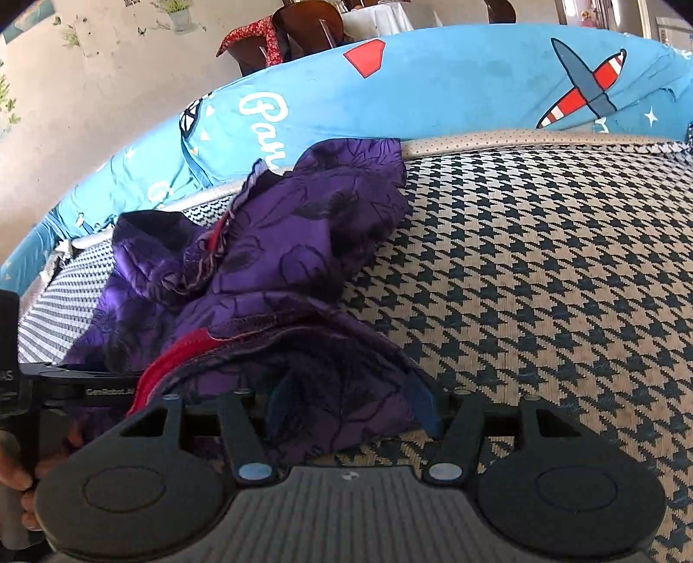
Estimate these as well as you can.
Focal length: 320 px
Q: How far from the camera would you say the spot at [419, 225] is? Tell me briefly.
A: The depth is 281 millimeters.
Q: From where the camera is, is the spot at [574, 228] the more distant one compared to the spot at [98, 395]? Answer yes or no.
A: yes
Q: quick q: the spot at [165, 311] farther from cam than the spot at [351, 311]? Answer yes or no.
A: yes
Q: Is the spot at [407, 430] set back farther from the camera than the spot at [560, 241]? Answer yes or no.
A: no
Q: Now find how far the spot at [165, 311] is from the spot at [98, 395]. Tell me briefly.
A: The distance is about 163 millimeters.
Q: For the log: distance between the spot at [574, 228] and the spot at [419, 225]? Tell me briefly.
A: Estimated: 140 millimeters.
